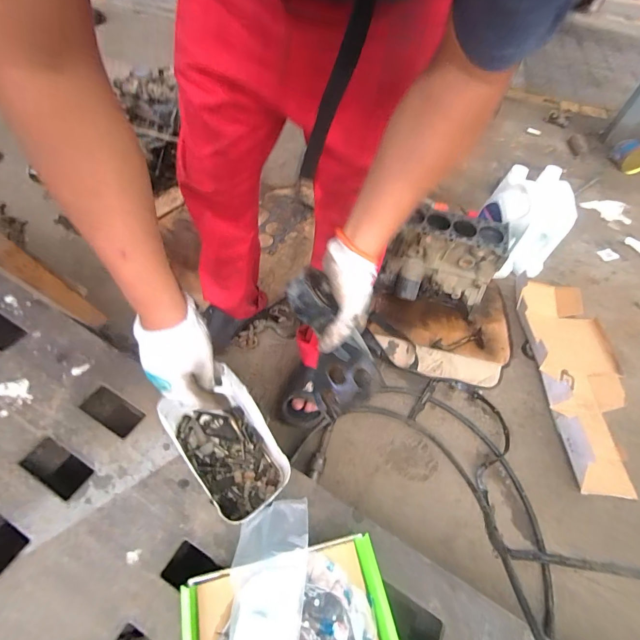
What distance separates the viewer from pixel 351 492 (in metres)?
0.822

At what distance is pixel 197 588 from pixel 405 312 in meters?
0.876

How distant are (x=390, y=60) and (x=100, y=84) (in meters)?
0.357

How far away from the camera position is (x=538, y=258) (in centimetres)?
119.7

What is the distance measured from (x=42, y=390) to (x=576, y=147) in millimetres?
2319

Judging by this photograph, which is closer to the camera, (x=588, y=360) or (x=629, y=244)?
(x=588, y=360)

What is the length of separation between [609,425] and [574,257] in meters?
0.712

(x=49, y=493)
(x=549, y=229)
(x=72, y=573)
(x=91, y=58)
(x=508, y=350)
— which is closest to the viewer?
(x=91, y=58)

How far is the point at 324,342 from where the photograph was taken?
1.547 feet

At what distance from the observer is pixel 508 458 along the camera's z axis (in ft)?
2.884

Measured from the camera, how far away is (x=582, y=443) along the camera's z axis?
83.1 centimetres

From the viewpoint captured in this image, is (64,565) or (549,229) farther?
(549,229)

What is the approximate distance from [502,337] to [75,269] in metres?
1.376

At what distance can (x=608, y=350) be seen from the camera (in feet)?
3.624

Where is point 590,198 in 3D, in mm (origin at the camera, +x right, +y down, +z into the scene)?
(1202, -541, 1601)

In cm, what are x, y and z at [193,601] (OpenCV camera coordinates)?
(-16.2, 36.1, 45.1)

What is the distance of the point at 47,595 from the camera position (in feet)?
1.551

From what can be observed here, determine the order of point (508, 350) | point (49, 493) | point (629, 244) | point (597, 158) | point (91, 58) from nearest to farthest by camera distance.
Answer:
point (91, 58) < point (49, 493) < point (508, 350) < point (629, 244) < point (597, 158)

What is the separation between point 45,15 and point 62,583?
64.2 centimetres

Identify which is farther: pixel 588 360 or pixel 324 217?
pixel 588 360

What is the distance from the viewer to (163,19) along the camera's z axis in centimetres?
110.9

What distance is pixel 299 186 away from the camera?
1454 millimetres

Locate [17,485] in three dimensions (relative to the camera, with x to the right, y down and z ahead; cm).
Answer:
(-45.6, 25.0, 52.6)
